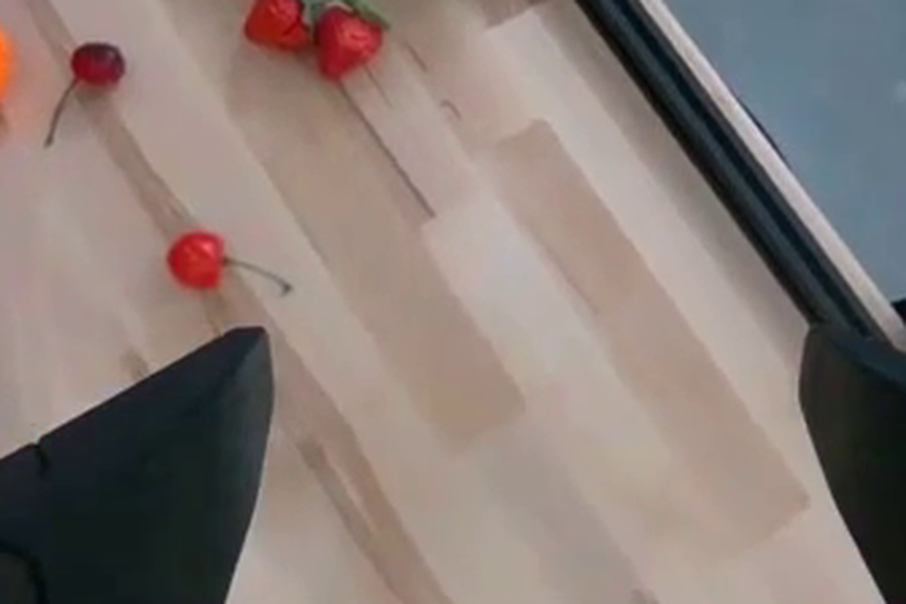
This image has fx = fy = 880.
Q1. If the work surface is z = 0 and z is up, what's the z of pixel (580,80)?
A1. 0.0 centimeters

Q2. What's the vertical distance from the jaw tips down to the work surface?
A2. 29.7 centimeters

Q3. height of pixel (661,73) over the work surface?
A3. 1.6 centimeters

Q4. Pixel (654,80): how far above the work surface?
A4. 1.6 centimeters

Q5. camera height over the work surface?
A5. 40.4 centimeters

